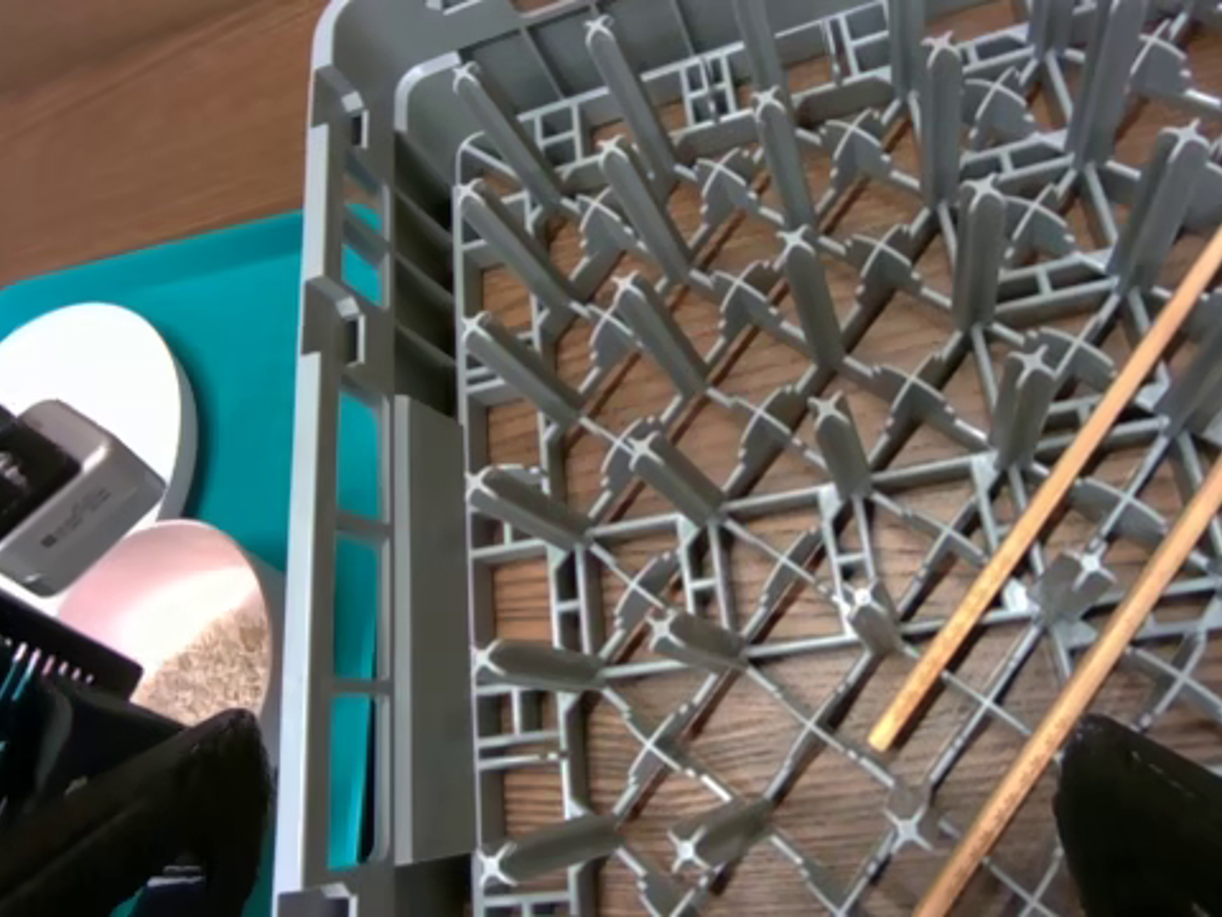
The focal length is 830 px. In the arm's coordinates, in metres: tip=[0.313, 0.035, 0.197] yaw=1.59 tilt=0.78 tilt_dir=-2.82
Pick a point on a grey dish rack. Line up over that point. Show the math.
Grey dish rack: pixel (362, 304)
Where the gripper would land: (829, 736)
Error right in the picture ≈ -0.155 m
Error up in the picture ≈ 0.150 m
Picture right, in the arm's axes = (cos(yaw), sin(yaw)) = (cos(1.59), sin(1.59)) = (-0.019, 1.000)
Picture up, in the arm's axes = (-sin(yaw), cos(yaw)) = (-1.000, -0.019)
Move = error right * picture right + error up * picture up = -0.155 * (-0.019, 1.000) + 0.150 * (-1.000, -0.019) = (-0.147, -0.158) m
Target = tip + move = (0.313, 0.035) + (-0.147, -0.158) = (0.166, -0.123) m
Distance to move = sqrt((-0.147)^2 + (-0.158)^2) = 0.216 m
Lined up already (within 0.02 m)? 0.216 >= 0.02, so no
